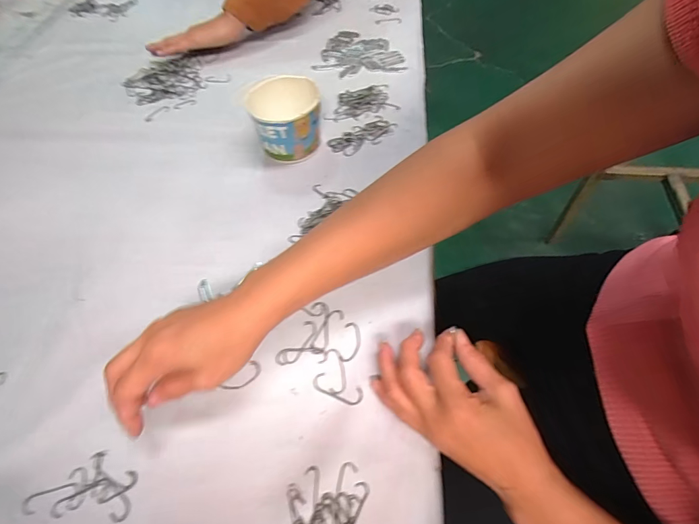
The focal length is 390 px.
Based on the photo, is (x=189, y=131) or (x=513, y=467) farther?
(x=189, y=131)

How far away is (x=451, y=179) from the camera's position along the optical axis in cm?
29.5

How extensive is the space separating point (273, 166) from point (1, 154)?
416 millimetres

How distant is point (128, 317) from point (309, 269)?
0.776 feet

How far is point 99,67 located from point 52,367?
1.860 feet

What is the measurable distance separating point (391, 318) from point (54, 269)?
38.4cm

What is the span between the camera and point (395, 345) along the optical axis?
367mm

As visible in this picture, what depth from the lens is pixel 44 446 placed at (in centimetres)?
32.6

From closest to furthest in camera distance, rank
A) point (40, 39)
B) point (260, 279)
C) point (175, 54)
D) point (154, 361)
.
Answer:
1. point (154, 361)
2. point (260, 279)
3. point (175, 54)
4. point (40, 39)

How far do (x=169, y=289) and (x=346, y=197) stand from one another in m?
0.229

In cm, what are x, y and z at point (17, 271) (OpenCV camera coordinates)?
(-38.3, 1.0, 43.1)

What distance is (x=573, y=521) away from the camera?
261mm

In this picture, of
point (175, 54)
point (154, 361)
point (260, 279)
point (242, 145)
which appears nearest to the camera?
point (154, 361)

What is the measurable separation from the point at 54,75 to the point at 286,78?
1.585ft

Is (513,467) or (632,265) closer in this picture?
(513,467)

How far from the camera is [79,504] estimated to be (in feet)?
0.992

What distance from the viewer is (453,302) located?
546mm

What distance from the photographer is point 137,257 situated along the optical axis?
438 mm

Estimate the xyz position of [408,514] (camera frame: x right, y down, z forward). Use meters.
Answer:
(0.043, 0.188, 0.294)

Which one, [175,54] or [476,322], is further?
[175,54]

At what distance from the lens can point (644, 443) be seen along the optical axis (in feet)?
1.018

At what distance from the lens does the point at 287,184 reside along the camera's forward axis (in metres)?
0.493

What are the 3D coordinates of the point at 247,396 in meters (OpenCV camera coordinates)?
(-0.092, 0.121, 0.348)
